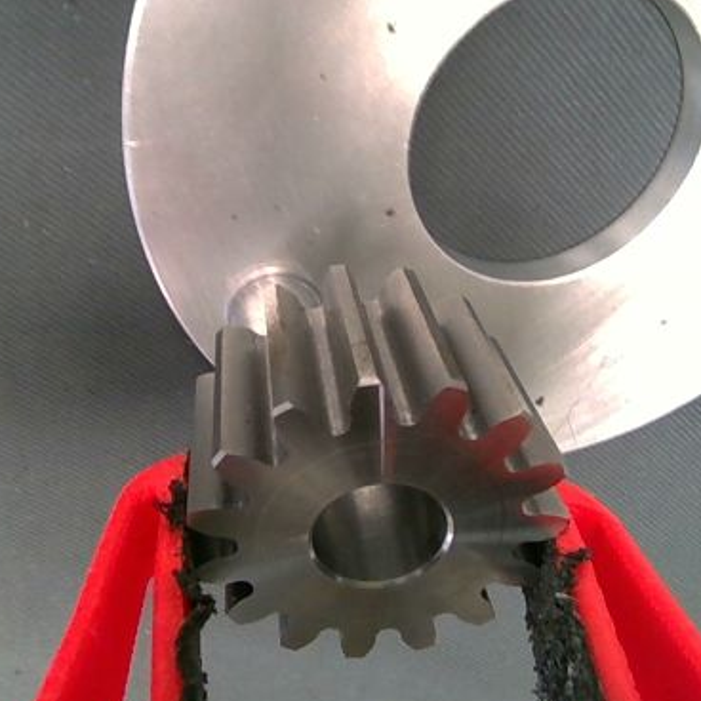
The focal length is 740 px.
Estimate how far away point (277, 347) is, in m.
0.08
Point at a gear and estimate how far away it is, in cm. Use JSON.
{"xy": [378, 463], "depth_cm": 7.6}
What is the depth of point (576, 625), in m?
0.07
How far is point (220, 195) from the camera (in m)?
0.11
